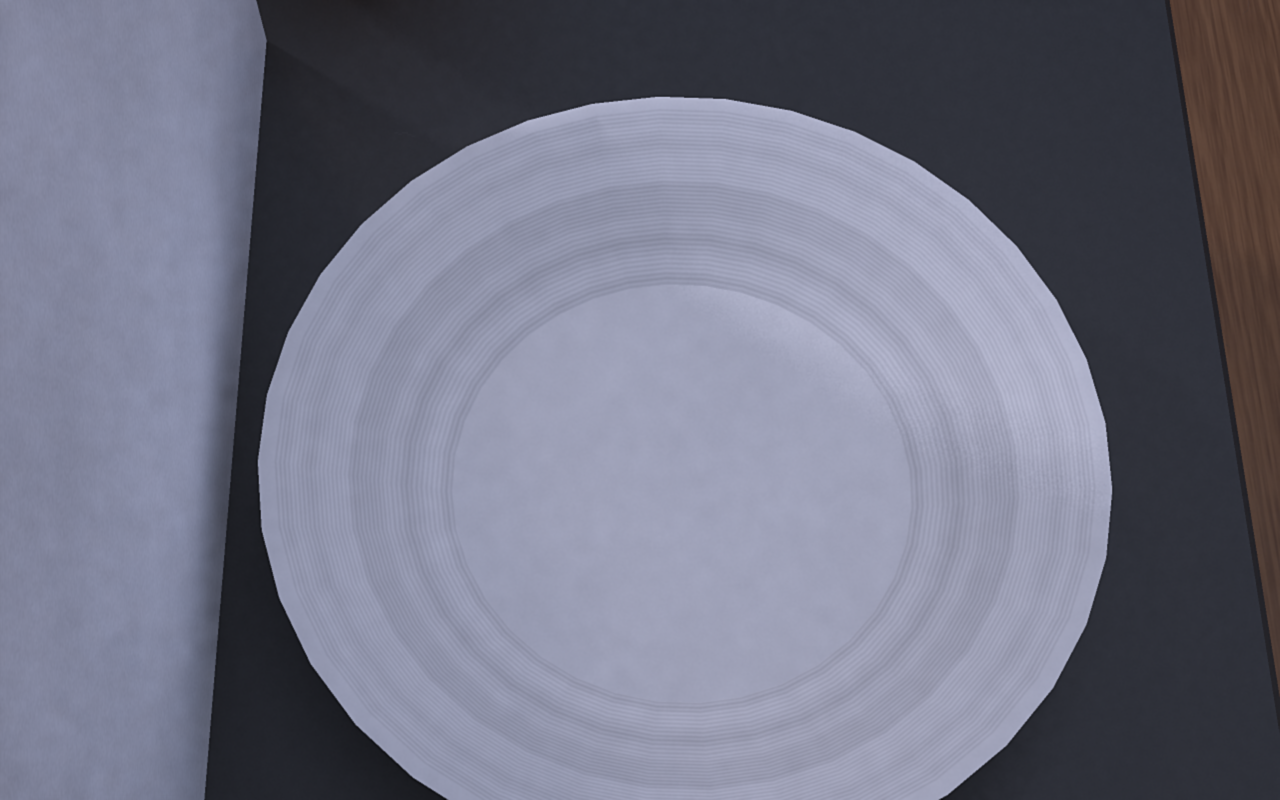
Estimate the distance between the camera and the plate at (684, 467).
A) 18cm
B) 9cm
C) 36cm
C
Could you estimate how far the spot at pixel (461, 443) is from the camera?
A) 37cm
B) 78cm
A
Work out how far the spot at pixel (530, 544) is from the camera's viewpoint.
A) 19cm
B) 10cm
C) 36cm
C
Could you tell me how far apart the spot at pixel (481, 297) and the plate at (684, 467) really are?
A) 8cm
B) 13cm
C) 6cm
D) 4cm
C
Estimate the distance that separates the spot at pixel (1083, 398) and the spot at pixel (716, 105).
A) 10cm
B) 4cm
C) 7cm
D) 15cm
A
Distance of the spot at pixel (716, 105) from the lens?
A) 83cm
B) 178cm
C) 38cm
C
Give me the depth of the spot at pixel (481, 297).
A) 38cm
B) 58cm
A
